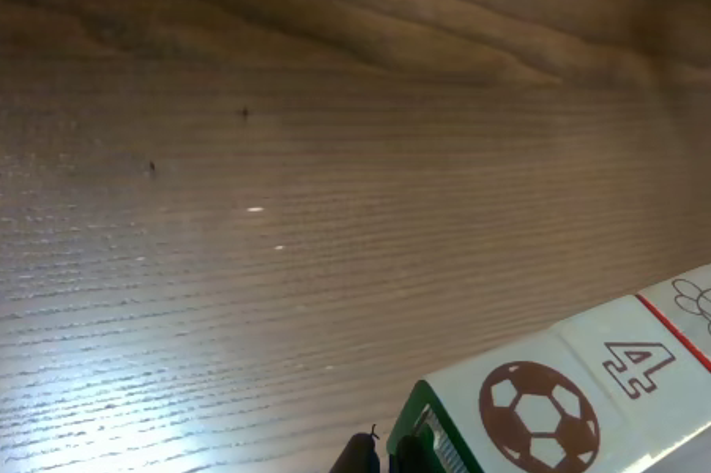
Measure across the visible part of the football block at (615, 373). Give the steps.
Physical size ≈ 2.9 cm
Endpoints: (577, 316), (667, 451)
Size in pixels = √((667 - 577)² + (451 - 316)²) = 162 px
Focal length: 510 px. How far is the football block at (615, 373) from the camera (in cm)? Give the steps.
Depth = focal length · physical size / size in pixels = 510 · 2.9 / 162 = 9.1 cm
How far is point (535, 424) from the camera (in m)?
0.083
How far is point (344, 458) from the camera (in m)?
0.082
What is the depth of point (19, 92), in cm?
15.4
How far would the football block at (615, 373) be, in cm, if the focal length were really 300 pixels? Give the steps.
Depth = focal length · physical size / size in pixels = 300 · 2.9 / 162 = 5.4 cm
